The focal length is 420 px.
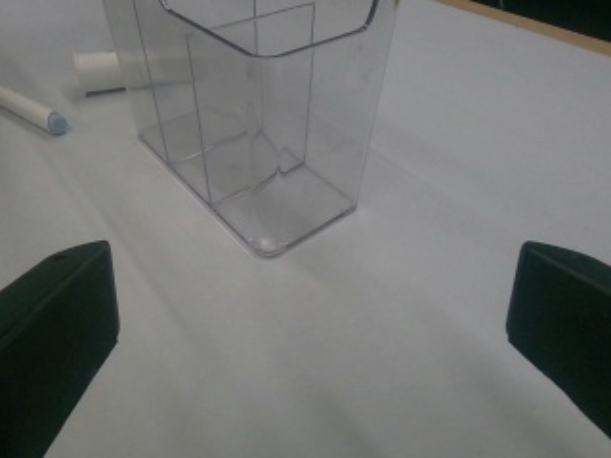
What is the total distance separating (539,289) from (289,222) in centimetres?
10.5

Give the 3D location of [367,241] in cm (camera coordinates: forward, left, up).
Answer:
(19.1, -2.7, -0.6)

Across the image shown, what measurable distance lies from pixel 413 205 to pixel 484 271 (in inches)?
1.84

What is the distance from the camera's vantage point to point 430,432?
13.3cm

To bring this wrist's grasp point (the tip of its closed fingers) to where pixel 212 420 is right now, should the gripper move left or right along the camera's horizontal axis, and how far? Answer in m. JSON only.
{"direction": "left", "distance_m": 0.027}

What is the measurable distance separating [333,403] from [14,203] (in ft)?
0.567

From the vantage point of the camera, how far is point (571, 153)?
0.252m

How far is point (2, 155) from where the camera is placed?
21.3cm

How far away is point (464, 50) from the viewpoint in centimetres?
35.2

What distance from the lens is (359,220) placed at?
0.200 m

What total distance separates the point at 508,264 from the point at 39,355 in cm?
18.1

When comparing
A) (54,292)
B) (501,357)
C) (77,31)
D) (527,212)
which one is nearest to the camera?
(54,292)

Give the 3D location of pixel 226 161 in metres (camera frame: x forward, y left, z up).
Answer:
(0.158, 0.031, 0.026)

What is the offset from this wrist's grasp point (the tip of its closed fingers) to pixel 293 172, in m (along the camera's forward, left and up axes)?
(0.044, 0.003, 0.028)

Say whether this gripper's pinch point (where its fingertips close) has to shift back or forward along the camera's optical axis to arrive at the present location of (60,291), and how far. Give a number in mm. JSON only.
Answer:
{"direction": "back", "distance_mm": 50}

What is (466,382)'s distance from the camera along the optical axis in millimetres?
147

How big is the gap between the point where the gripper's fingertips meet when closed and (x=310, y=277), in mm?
62

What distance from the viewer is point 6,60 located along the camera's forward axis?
0.976 ft

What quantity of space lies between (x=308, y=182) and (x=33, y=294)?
0.387 ft

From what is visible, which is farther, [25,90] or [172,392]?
[25,90]

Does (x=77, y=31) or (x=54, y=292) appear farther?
(x=77, y=31)

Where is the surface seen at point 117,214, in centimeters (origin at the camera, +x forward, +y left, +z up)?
(18.9, 8.9, 0.7)

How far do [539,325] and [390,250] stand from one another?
102 mm

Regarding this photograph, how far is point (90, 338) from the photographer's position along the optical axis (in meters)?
0.071

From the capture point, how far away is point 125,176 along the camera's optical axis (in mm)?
209

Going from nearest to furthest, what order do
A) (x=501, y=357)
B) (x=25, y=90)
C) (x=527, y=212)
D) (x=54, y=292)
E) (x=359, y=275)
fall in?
(x=54, y=292) < (x=501, y=357) < (x=359, y=275) < (x=527, y=212) < (x=25, y=90)
